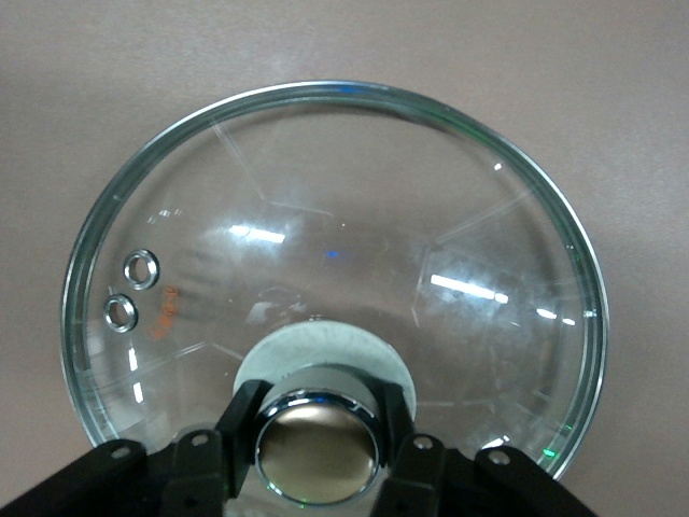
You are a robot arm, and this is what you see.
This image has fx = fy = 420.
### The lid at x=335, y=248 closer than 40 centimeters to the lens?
Yes.

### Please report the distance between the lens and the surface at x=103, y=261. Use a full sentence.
The camera's distance to the surface at x=103, y=261 comes out to 19.5 centimeters.

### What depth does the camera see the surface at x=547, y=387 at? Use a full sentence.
The range from the camera to the surface at x=547, y=387 is 20.6 centimeters.

